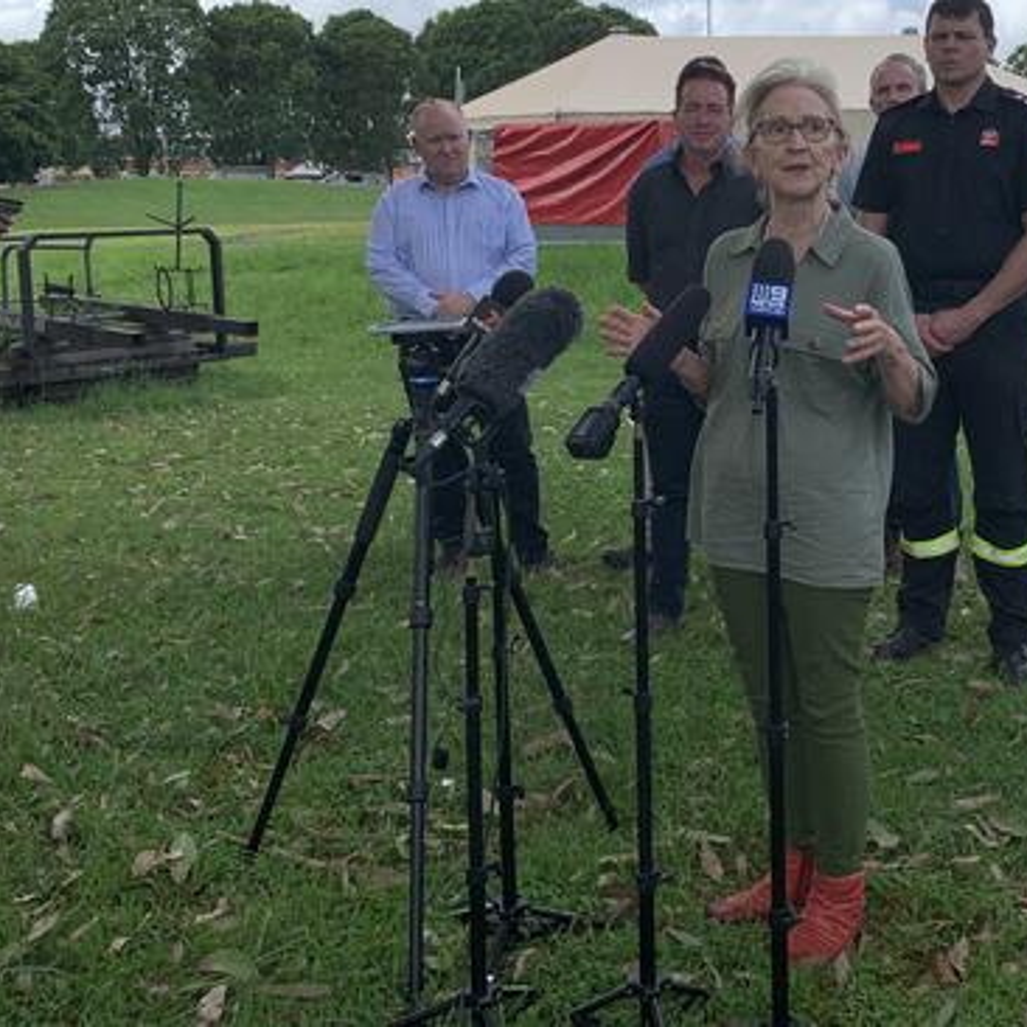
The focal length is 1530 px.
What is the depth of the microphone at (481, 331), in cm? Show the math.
Edges: (505, 272), (488, 379)
True size across the view ≈ 25.0 cm
Size in the image = √((505 - 488)² + (379 - 272)²) = 108 px
Distance from the camera = focal length × true size / size in the image = 1530 × 25.0 / 108 = 354.2 cm
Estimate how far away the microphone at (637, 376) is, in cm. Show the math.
Edges: (707, 290), (574, 458)
True size across the view ≈ 40.9 cm
Size in the image = √((707 - 574)² + (458 - 290)²) = 214 px
Distance from the camera = focal length × true size / size in the image = 1530 × 40.9 / 214 = 292.4 cm
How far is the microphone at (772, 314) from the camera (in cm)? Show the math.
Edges: (779, 239), (756, 412)
True size across the view ≈ 32.9 cm
Size in the image = √((779 - 756)² + (412 - 239)²) = 175 px
Distance from the camera = focal length × true size / size in the image = 1530 × 32.9 / 175 = 287.6 cm
